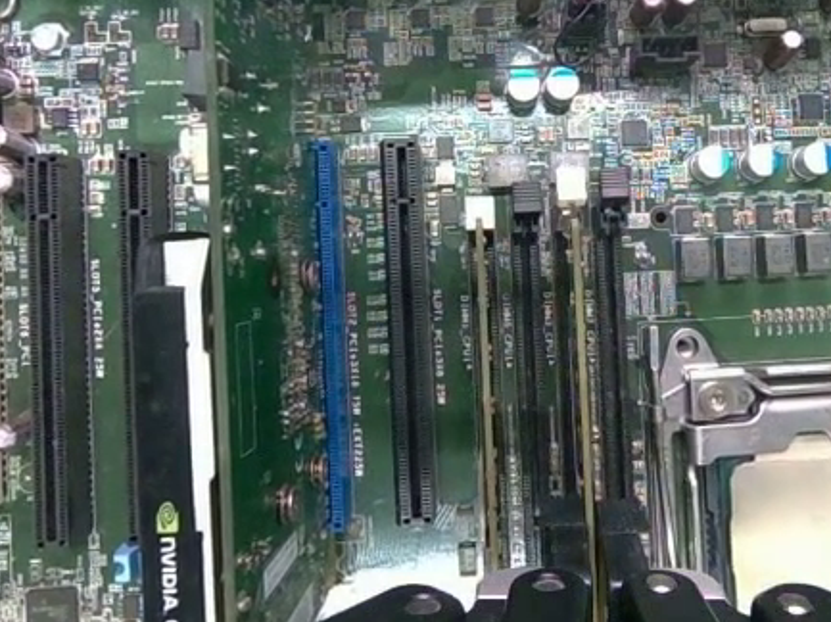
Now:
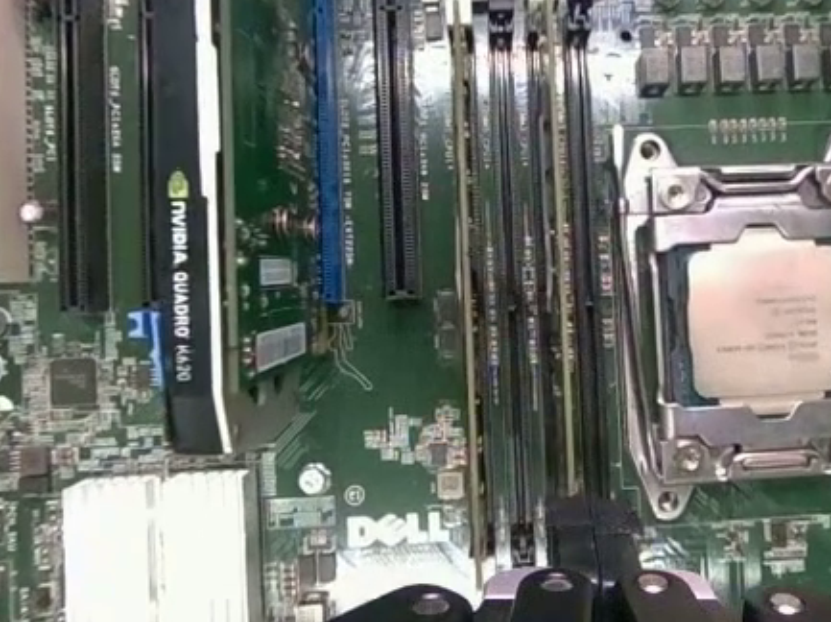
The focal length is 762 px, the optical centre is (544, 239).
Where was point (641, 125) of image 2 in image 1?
[678, 318]
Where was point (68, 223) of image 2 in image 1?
[44, 447]
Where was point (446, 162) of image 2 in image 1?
[464, 361]
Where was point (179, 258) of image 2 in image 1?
[169, 604]
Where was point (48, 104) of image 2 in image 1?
[22, 302]
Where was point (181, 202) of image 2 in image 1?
[171, 538]
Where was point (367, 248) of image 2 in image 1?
[378, 459]
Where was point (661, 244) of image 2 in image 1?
[701, 457]
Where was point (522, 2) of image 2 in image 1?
[548, 187]
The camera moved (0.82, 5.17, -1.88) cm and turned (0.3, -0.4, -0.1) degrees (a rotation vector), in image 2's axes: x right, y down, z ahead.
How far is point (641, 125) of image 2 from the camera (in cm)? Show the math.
Same point in image 1: (678, 318)
Lens distortion: small
Without the rotation = (678, 318) rotated by (-0.3, 0.4, 0.1) degrees = (683, 322)
Shift in y = 322 − 125 = 197 px
Pixels from centre = 322 − 239 = 83 px
Depth = (focal length × move down − pixels from centre × move ahead) / shift = (762 × 5.17 − 83 × (-1.88)) / 197 = (3939.54 − (-156.04)) / 197 = 4095.58 / 197 = 20.8 cm
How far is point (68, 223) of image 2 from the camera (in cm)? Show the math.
Same point in image 1: (44, 447)
Lens distortion: small
Without the rotation = (44, 447) rotated by (-0.3, 0.4, 0.1) degrees = (51, 449)
Shift in y = 449 − 223 = 226 px
Pixels from centre = 449 − 239 = 210 px
Depth = (focal length × move down − pixels from centre × move ahead) / shift = (762 × 5.17 − 210 × (-1.88)) / 226 = (3939.54 − (-394.8)) / 226 = 4334.34 / 226 = 19.2 cm
